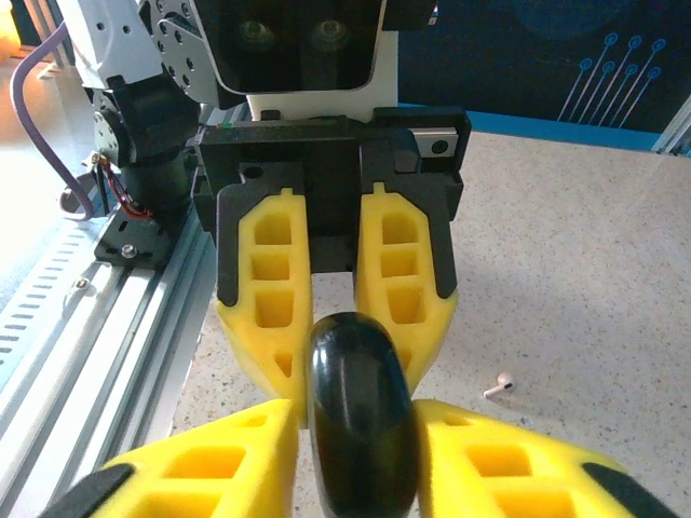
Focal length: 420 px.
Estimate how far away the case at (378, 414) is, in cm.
8.6
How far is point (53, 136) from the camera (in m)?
0.539
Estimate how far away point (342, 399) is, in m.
0.080
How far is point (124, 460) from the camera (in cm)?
6.5
